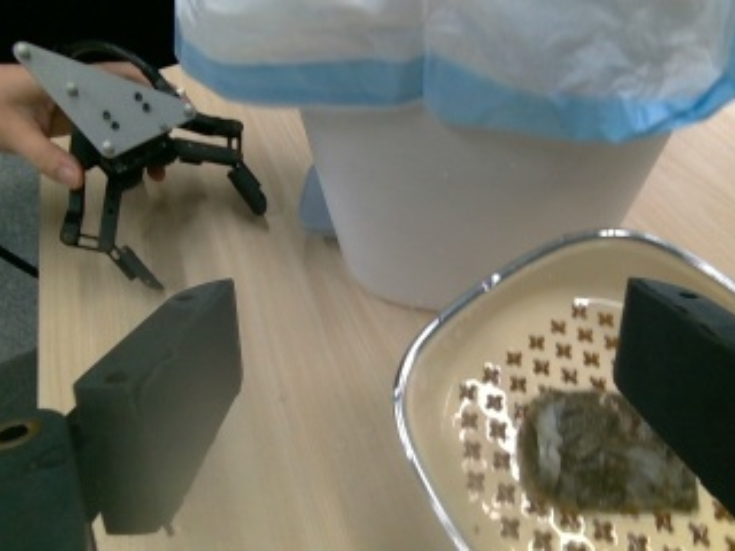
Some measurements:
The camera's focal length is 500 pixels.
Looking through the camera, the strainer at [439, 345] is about 193 millimeters away.
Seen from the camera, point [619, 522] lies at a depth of 168 millimeters.
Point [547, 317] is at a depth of 215 millimeters.
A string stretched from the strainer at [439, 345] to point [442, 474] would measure 47 millimeters.
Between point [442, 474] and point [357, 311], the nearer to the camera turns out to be point [442, 474].
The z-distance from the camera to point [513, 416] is 193 millimeters.
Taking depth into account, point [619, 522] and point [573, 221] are 137 millimeters apart.
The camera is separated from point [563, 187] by 222 millimeters.
